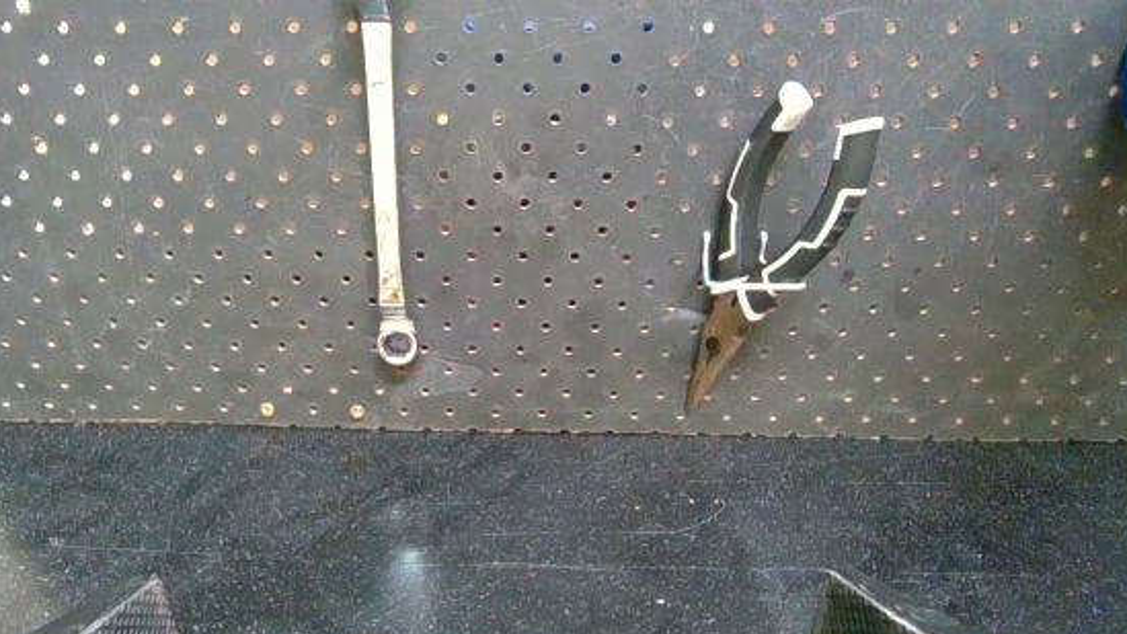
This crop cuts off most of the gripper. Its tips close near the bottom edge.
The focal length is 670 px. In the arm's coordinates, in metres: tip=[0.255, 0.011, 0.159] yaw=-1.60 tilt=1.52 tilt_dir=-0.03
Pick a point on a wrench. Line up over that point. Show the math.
Wrench: at (382, 187)
Spot straight below the gripper: below the image
Offset right in the image ≈ -0.061 m
Offset up in the image ≈ 0.247 m
Image right, in the arm's axes = (cos(yaw), sin(yaw)) = (cos(-1.60), sin(-1.60)) = (-0.029, -1.000)
Image up, in the arm's axes = (-sin(yaw), cos(yaw)) = (1.000, -0.029)
Move = offset right × image right + offset up × image up = -0.061 × (-0.029, -1.000) + 0.247 × (1.000, -0.029) = (0.249, 0.054) m
New position = tip + move = (0.255, 0.011) + (0.249, 0.054) = (0.504, 0.065) m
Distance to move = √(0.249² + 0.054²) = 0.255 m
Lined up before moving (within 0.02 m)? 0.255 ≥ 0.02, so no
